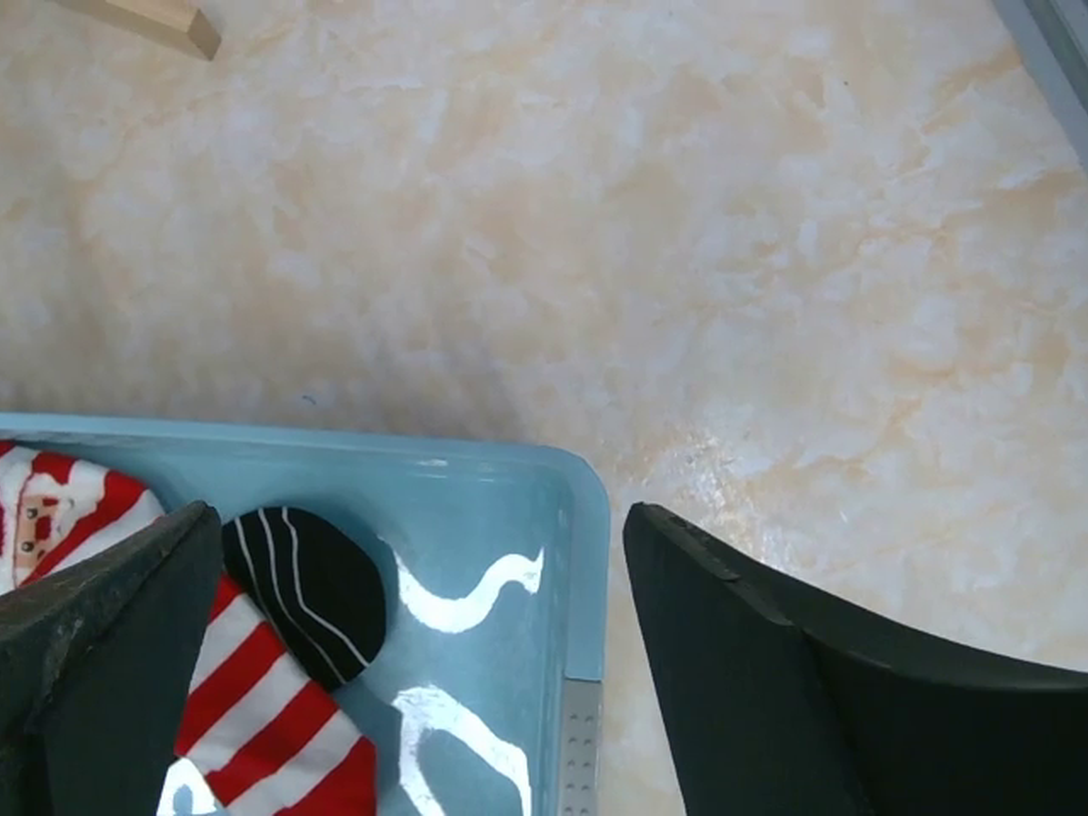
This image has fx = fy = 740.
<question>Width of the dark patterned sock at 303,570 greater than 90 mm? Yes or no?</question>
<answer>No.</answer>
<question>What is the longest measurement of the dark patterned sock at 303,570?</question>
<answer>75 mm.</answer>
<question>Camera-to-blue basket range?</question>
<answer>295 mm.</answer>
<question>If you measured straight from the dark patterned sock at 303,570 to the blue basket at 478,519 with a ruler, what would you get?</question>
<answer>73 mm.</answer>
